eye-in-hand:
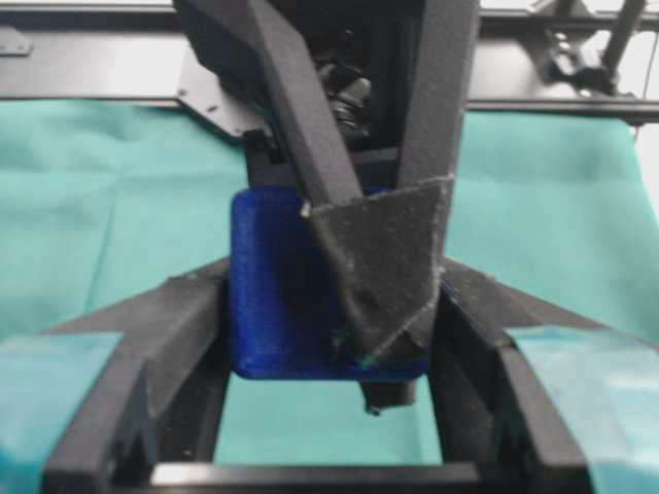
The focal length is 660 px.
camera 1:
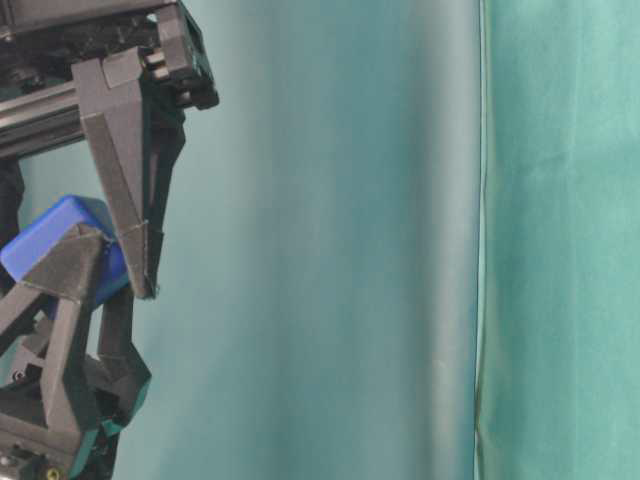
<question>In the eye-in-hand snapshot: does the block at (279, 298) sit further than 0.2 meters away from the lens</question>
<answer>No.</answer>
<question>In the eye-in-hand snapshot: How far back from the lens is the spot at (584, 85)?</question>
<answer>0.666 meters.</answer>
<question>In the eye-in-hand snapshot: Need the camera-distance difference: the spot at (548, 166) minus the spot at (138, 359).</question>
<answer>0.490 meters.</answer>
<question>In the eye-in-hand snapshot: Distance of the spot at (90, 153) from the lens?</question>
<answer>0.573 meters.</answer>
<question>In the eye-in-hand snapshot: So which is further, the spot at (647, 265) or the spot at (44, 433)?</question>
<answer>The spot at (647, 265).</answer>
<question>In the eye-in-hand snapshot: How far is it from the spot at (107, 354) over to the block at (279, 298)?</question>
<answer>0.035 meters.</answer>
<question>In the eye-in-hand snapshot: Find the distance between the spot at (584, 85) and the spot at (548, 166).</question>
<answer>0.140 meters.</answer>
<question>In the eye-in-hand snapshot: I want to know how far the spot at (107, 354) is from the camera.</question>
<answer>0.094 meters.</answer>
